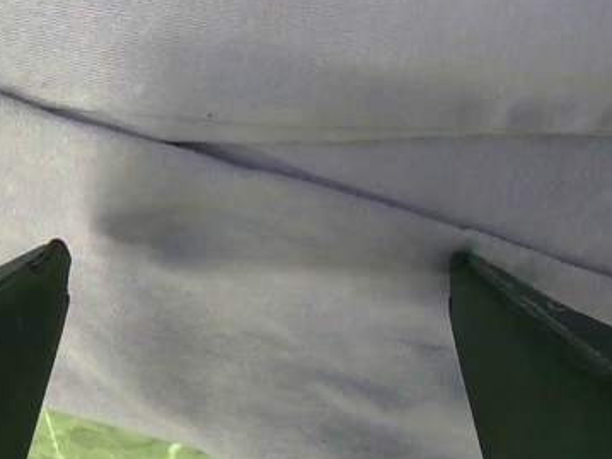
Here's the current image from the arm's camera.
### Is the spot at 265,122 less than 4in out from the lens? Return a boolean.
false

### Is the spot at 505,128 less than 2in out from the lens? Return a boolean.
false

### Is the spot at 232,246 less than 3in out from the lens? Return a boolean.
false

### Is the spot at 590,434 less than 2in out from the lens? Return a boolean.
false

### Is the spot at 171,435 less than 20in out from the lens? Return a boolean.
true

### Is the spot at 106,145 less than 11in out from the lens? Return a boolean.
true

